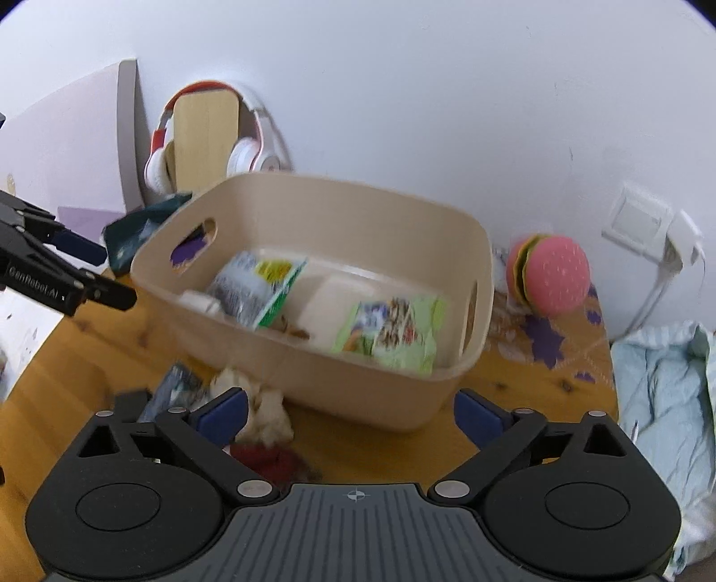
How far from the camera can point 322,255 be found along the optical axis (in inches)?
15.16

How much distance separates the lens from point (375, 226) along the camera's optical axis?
0.342 m

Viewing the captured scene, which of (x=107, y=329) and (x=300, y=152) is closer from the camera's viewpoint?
(x=107, y=329)

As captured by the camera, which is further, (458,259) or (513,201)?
(513,201)

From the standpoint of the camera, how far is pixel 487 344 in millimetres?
348

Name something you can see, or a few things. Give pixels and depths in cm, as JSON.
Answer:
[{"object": "cream plush toy", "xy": [264, 408], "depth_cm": 26.1}, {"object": "pink burger toy", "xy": [553, 276], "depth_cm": 28.9}]

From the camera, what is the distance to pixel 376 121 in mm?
367

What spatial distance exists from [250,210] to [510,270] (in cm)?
30.1

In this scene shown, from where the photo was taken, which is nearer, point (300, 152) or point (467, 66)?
point (467, 66)

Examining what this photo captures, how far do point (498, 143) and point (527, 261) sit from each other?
0.521ft

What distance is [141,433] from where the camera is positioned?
71 millimetres

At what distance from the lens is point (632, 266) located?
37.8 centimetres

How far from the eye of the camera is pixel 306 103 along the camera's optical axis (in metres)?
0.368

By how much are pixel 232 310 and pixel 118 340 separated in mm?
180

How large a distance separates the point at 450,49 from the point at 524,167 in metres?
0.172

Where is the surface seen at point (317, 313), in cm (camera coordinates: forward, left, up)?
(36.0, 4.1, -0.1)

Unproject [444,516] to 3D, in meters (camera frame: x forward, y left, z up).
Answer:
(0.049, -0.016, -0.036)

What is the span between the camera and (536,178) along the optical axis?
35.4 cm
